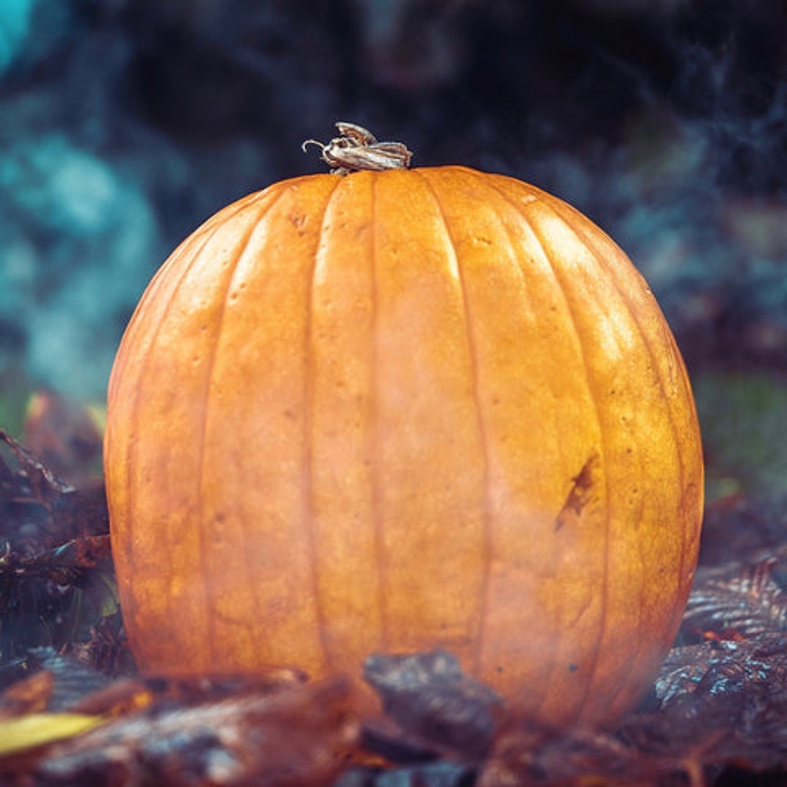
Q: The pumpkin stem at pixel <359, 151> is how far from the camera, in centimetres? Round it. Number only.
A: 67
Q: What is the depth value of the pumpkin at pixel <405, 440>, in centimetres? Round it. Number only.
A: 56
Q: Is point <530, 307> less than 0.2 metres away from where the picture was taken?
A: No.
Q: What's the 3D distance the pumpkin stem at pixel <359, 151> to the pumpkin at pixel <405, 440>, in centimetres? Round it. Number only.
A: 17
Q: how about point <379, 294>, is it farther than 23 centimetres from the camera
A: Yes.
